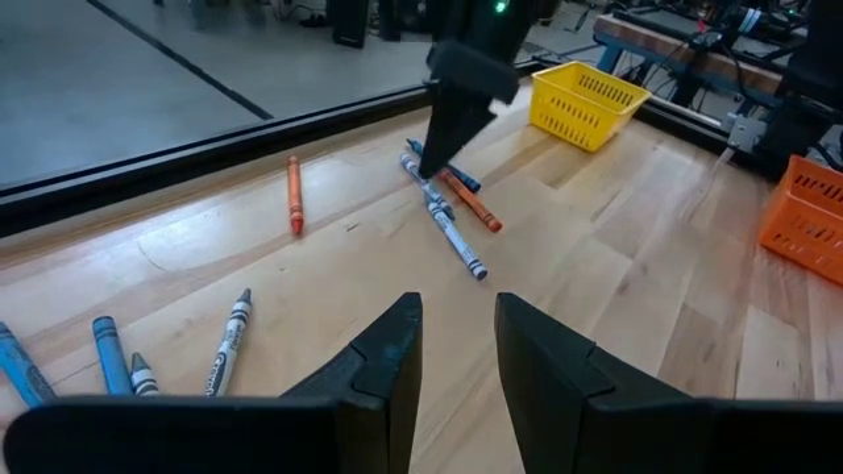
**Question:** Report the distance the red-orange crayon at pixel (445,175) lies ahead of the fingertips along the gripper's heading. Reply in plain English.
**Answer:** Approx. 28 centimetres.

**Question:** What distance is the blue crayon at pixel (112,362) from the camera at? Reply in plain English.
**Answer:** Roughly 18 centimetres from the viewpoint.

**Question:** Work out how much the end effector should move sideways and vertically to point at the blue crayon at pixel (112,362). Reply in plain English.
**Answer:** Move 15 centimetres left and 6 centimetres down.

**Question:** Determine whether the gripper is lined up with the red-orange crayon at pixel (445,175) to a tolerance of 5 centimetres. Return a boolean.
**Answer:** True

